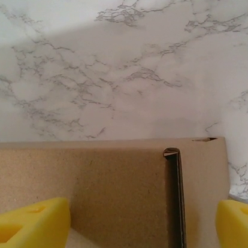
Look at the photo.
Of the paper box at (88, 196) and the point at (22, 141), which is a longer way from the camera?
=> The point at (22, 141) is the more distant one.
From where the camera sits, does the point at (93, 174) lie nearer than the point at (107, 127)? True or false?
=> True.
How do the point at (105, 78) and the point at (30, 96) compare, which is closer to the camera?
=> Pretty sure it's the point at (105, 78).
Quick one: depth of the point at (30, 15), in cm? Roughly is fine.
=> Somewhere near 35 cm.
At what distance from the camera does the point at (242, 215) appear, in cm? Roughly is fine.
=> Its depth is about 7 cm.
